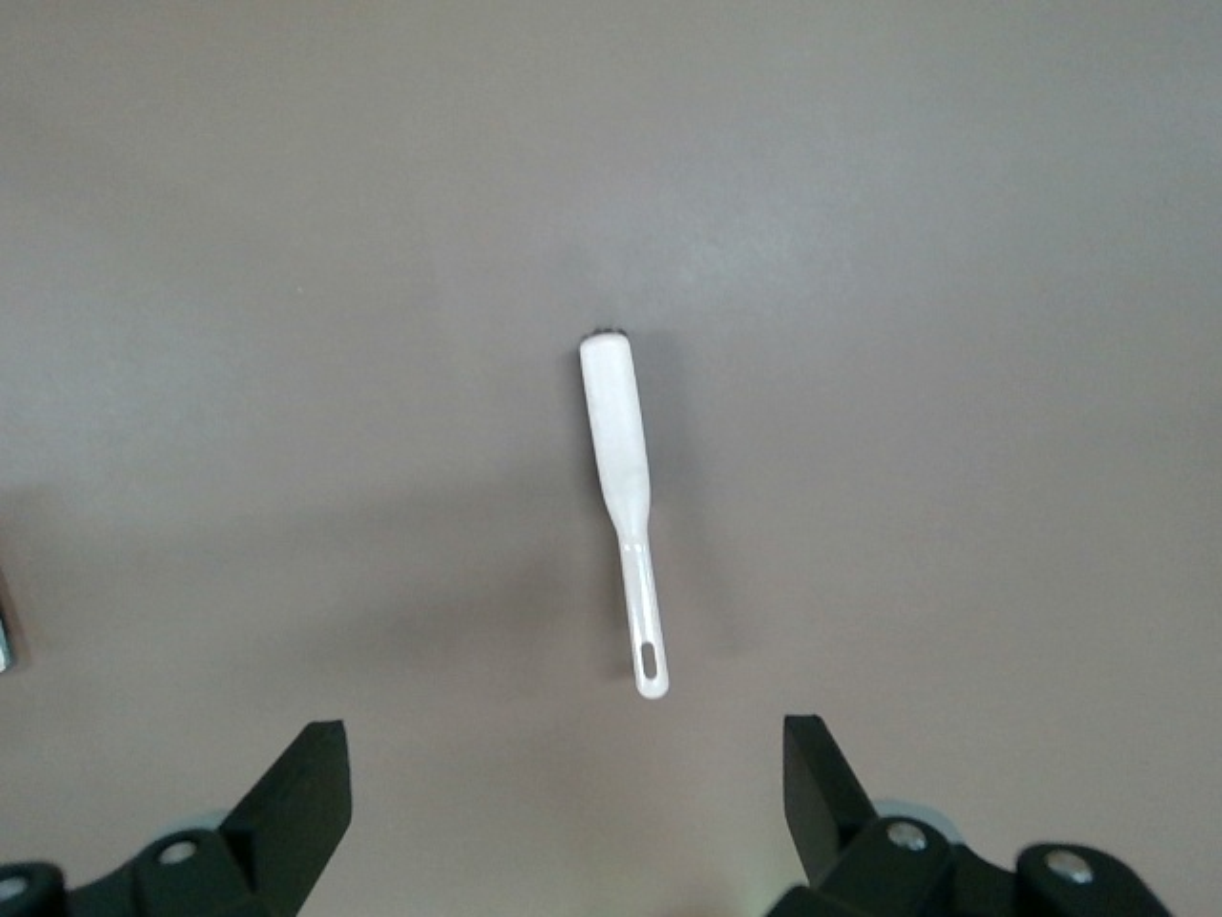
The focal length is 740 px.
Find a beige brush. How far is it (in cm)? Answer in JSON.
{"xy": [623, 507], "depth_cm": 57.3}
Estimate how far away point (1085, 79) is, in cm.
55.0
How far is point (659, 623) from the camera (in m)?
0.581
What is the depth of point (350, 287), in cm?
58.7
